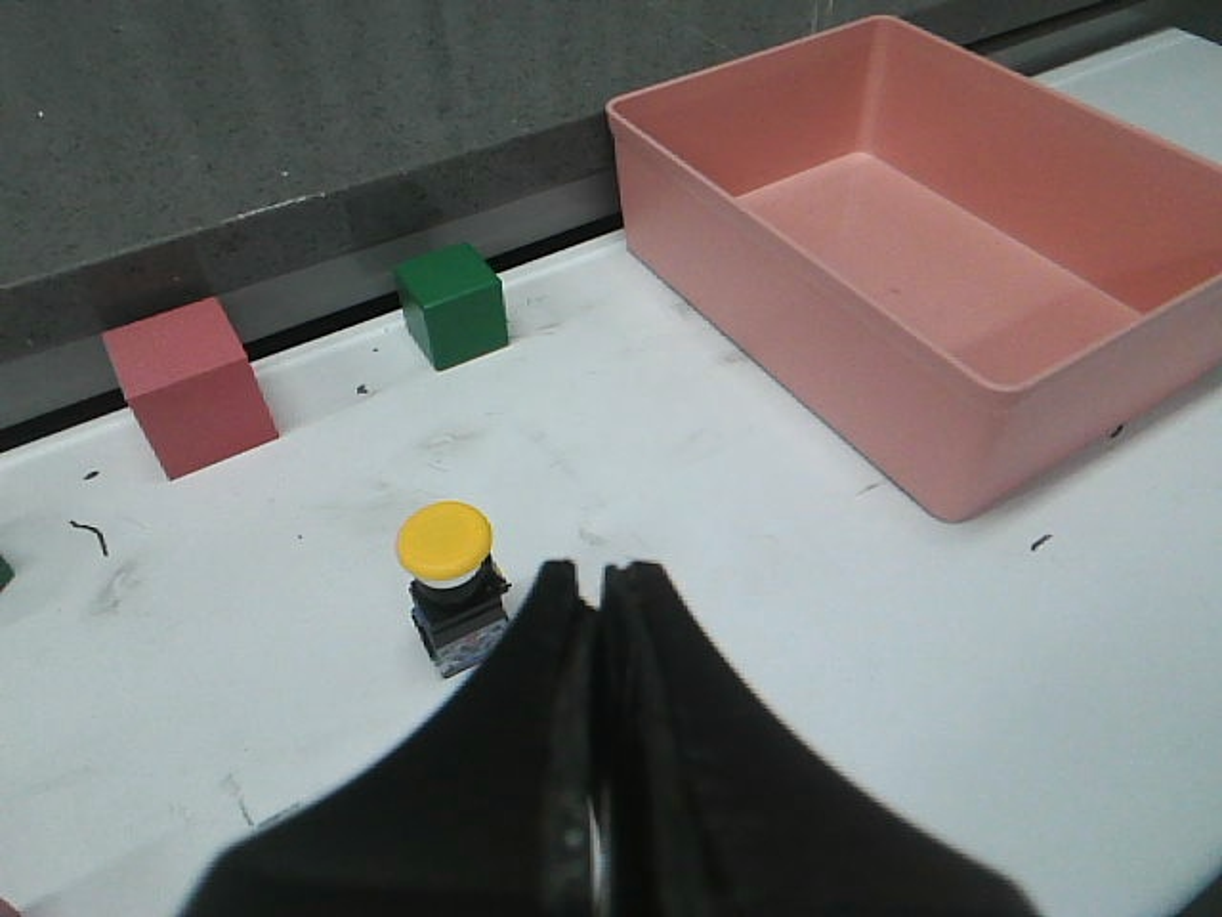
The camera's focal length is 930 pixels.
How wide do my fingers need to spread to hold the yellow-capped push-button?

The real width of the yellow-capped push-button is roughly 0.037 meters.

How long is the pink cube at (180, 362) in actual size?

Along its longest axis, the pink cube at (180, 362) measures 0.083 meters.

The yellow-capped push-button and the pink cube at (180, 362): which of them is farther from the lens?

Between the yellow-capped push-button and the pink cube at (180, 362), the greater distance from the camera belongs to the pink cube.

